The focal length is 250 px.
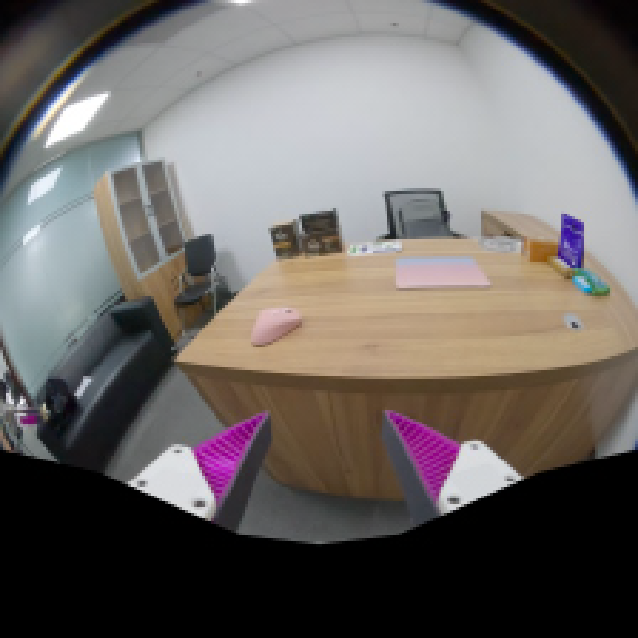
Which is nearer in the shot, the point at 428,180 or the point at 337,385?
the point at 337,385

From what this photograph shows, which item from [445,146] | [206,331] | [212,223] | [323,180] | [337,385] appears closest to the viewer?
[337,385]

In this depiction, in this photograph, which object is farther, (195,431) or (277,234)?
(195,431)

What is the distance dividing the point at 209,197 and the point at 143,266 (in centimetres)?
97.8

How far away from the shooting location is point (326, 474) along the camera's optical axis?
68.8 cm

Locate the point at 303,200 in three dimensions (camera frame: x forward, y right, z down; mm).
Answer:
(2045, -143, -1044)

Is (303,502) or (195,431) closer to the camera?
(303,502)

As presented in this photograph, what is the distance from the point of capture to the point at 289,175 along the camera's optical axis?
1933 millimetres

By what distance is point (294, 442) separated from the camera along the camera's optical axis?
1.962 feet

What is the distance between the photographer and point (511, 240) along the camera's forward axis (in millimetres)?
778

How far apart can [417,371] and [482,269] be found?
1.524 ft

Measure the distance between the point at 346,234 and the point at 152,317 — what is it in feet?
5.810

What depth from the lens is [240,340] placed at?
1.817 ft

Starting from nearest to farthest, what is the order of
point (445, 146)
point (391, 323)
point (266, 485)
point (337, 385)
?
point (337, 385) → point (391, 323) → point (266, 485) → point (445, 146)

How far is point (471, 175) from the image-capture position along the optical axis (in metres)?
1.493

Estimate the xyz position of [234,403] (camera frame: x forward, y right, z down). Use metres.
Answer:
(0.564, -0.208, 0.208)

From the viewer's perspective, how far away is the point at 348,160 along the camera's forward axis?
1.746 metres

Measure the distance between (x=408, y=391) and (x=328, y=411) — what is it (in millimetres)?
168

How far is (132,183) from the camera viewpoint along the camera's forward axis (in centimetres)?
157.6

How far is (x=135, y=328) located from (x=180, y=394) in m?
0.746

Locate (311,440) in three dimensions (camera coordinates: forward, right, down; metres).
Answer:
(0.561, -0.019, 0.298)

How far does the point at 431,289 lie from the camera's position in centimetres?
57.1

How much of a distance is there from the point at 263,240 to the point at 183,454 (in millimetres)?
2469
